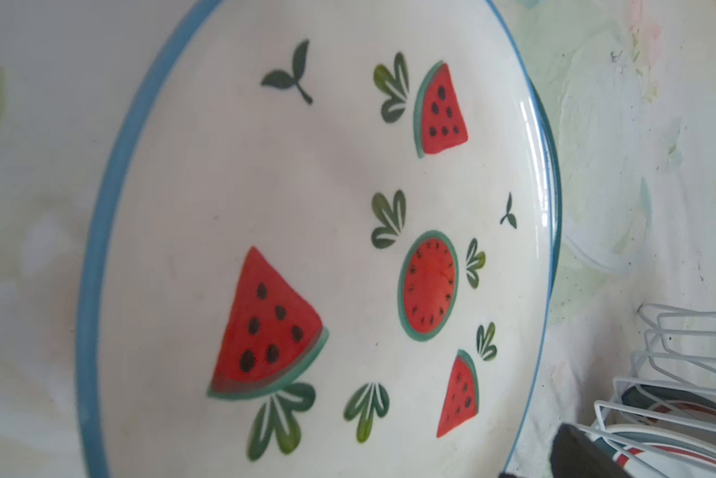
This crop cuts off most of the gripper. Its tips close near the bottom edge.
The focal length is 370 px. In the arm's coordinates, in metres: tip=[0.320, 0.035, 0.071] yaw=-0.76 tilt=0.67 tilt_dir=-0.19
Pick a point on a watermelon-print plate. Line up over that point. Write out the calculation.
Watermelon-print plate: pixel (287, 340)
Going straight down, the gripper lands at: (290, 370)
Error right in the image ≈ -0.001 m
Error up in the image ≈ 0.011 m
Image right, in the arm's axes = (cos(yaw), sin(yaw)) = (cos(-0.76), sin(-0.76)) = (0.725, -0.689)
Image up, in the arm's axes = (-sin(yaw), cos(yaw)) = (0.689, 0.725)
Move = error right × image right + error up × image up = -0.001 × (0.725, -0.689) + 0.011 × (0.689, 0.725) = (0.007, 0.009) m
Goal = tip + move = (0.320, 0.035) + (0.007, 0.009) = (0.327, 0.044) m
Length of the move = √(0.007² + 0.009²) = 0.011 m
Already lined up (within 0.02 m)? 0.011 < 0.02, so yes
